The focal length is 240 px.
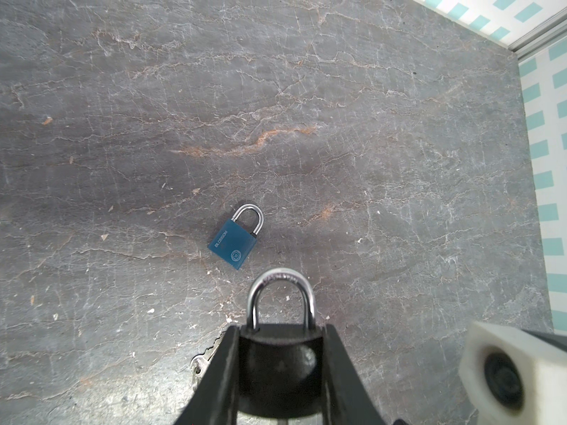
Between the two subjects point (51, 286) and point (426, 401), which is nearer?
point (51, 286)

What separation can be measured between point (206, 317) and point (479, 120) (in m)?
0.521

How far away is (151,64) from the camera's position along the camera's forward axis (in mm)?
246

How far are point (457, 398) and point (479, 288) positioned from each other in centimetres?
14.2

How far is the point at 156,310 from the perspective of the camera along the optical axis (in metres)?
0.219

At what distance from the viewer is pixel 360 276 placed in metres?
0.296

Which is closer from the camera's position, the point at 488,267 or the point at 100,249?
the point at 100,249

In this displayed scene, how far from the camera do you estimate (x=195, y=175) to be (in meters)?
0.246

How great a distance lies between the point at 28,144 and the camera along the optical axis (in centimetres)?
20.2

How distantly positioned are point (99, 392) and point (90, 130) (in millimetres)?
216

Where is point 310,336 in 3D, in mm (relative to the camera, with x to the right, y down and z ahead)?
(9, 40, 84)

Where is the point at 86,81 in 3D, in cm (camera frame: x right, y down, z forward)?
(-19.3, -12.0, 22.4)

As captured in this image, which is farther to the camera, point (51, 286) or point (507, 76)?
point (507, 76)

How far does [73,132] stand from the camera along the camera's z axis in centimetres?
21.5

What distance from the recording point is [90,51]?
0.749ft

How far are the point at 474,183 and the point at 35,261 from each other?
0.559 metres

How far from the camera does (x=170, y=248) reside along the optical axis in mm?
230
